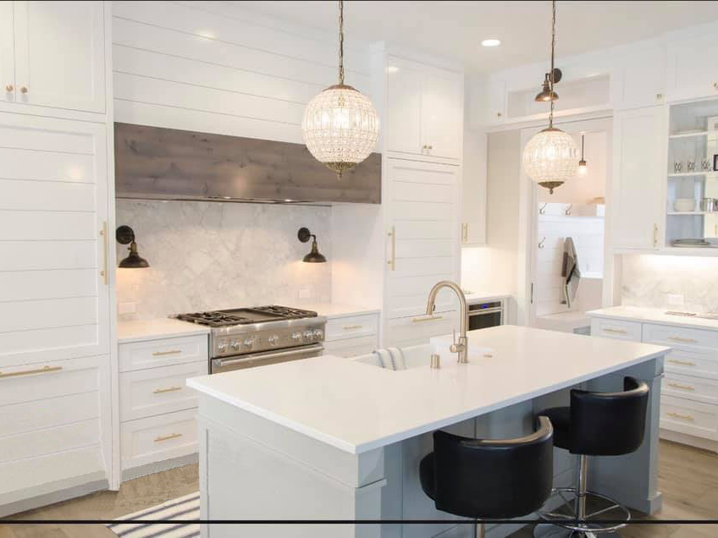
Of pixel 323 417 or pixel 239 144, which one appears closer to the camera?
pixel 323 417

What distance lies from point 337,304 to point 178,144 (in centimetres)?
181

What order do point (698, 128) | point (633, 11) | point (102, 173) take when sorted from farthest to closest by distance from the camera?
point (698, 128), point (102, 173), point (633, 11)

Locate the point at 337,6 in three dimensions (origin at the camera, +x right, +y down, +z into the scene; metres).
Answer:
(-0.04, -0.46, 1.06)

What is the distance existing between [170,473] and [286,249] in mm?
1743

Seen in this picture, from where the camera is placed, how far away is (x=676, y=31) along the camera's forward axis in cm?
394

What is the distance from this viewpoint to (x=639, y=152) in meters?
4.29

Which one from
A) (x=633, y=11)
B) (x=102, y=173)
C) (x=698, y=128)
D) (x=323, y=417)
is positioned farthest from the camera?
(x=698, y=128)

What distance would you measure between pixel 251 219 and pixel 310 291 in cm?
74

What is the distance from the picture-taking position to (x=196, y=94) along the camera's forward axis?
3.43 meters

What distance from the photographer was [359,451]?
1583mm

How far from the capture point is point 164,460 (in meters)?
3.39

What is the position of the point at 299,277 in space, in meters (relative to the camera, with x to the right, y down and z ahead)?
(-0.45, 0.06, 4.53)

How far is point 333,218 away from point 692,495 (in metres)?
2.96

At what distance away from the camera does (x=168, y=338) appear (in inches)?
132

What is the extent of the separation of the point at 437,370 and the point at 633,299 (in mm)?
2860

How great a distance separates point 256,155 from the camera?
366cm

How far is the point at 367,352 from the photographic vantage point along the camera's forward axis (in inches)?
170

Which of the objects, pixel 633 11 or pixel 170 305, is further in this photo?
pixel 170 305

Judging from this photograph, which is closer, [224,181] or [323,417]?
[323,417]

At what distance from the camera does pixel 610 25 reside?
1.65 metres

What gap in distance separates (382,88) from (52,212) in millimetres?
2338

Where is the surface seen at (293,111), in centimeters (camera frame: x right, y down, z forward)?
(-42, -102, 392)
